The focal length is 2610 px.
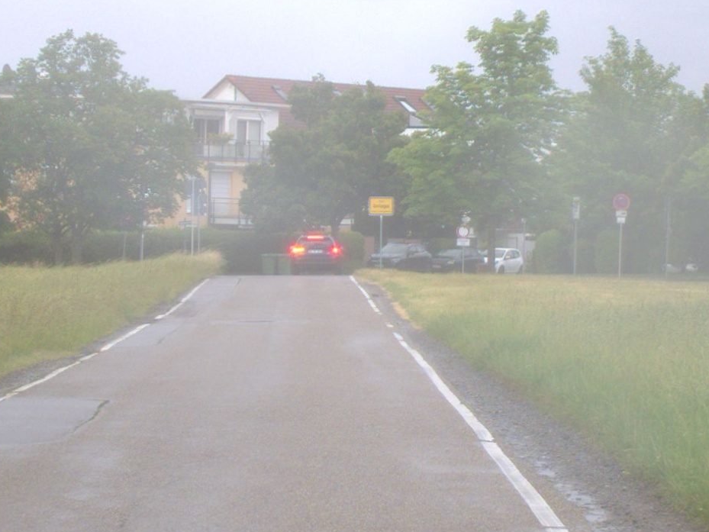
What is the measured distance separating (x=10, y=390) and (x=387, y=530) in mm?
13045

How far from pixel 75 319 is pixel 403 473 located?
2208 cm

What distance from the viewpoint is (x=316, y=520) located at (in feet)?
46.3

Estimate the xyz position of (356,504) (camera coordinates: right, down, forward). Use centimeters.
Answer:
(1, 137, 1513)

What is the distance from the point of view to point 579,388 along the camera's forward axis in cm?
2285

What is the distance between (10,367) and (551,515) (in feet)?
50.8

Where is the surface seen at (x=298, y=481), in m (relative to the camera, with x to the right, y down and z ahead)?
(-0.35, 1.31, 16.08)

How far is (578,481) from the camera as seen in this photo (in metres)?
17.2

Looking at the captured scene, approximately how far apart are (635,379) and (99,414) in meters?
4.54

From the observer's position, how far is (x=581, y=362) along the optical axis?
25.0 m

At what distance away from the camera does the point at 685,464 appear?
16244 mm

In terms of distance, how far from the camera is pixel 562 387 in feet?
79.5

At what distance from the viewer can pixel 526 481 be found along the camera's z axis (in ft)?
54.1

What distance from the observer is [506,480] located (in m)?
16.8

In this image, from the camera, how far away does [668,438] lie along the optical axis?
17498 mm

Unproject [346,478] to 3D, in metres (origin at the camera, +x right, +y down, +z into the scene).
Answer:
(-0.05, 1.34, 16.59)
